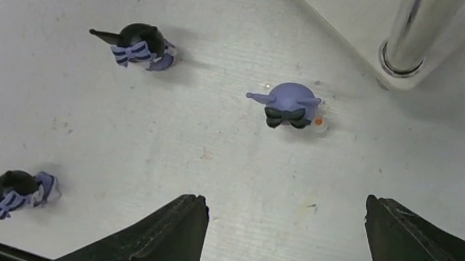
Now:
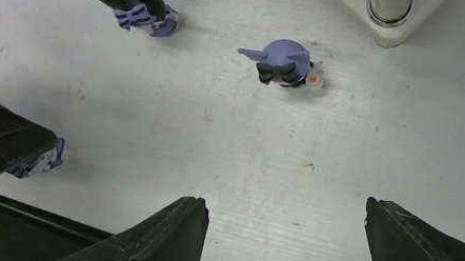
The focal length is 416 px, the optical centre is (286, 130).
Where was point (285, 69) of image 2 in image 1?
[295, 115]
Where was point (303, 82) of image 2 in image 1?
[308, 124]
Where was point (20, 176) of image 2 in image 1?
[0, 217]
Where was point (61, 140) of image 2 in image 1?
[50, 177]
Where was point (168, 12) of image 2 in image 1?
[167, 47]
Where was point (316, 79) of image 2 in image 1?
[321, 122]
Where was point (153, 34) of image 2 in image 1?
[148, 68]
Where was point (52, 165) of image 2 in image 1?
[36, 205]
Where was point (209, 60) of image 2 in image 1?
[208, 96]
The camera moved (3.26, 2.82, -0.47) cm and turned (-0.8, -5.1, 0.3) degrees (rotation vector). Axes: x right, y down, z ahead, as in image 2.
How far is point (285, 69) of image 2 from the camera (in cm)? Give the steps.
In image 1: (295, 115)
Lens distortion: small
With the camera's turn undone = (295, 115) rotated by (0.8, 5.1, -0.3) degrees = (332, 109)
Parallax in x = 332 - 285 = 47 px
Pixels from centre = 332 - 286 = 46 px
Depth = (focal length * move right - pixels from centre * move ahead) / parallax = (416 * 3.26 - 46 * (-0.47)) / 47 = (1356.16 - (-21.62)) / 47 = 1377.78 / 47 = 29.3 cm
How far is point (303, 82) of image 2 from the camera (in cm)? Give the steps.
In image 1: (308, 124)
Lens distortion: small
With the camera's turn undone = (308, 124) rotated by (0.8, 5.1, -0.3) degrees = (345, 118)
Parallax in x = 345 - 303 = 42 px
Pixels from centre = 345 - 286 = 59 px
Depth = (focal length * move right - pixels from centre * move ahead) / parallax = (416 * 3.26 - 59 * (-0.47)) / 42 = (1356.16 - (-27.73)) / 42 = 1383.89 / 42 = 32.9 cm
